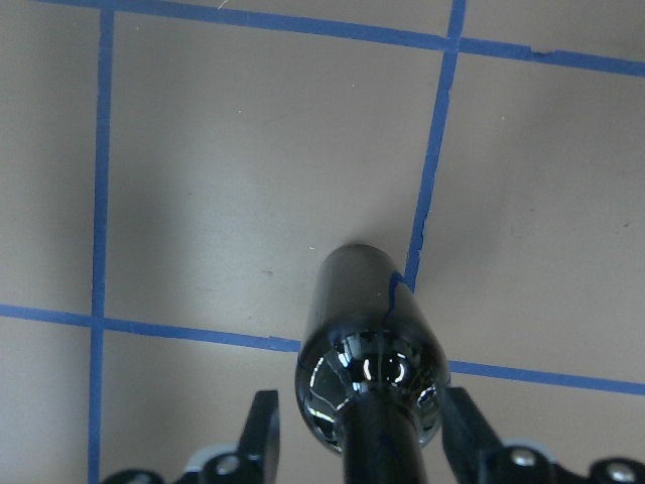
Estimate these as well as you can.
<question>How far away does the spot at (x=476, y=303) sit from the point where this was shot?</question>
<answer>36.3 centimetres.</answer>
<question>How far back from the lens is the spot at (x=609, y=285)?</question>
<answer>35.7 centimetres.</answer>
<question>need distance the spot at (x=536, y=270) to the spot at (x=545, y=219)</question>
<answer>4.0 centimetres.</answer>
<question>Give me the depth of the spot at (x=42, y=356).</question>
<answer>38.0 centimetres.</answer>
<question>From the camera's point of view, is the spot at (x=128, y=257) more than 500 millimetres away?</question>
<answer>No.</answer>
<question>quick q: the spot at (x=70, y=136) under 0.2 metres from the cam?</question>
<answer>No.</answer>
